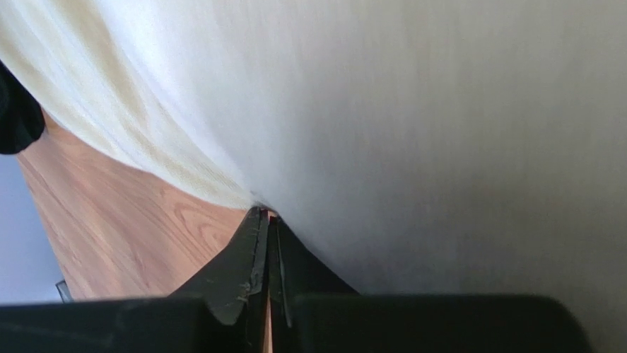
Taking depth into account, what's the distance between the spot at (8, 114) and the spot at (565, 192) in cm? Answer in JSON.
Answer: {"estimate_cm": 37.3}
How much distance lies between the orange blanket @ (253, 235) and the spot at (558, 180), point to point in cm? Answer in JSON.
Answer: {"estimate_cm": null}
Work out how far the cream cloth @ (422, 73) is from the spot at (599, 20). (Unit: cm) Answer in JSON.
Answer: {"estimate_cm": 2.9}
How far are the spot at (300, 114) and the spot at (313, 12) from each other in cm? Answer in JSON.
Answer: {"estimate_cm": 2.6}
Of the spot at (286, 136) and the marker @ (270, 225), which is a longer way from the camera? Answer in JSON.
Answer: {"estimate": null}
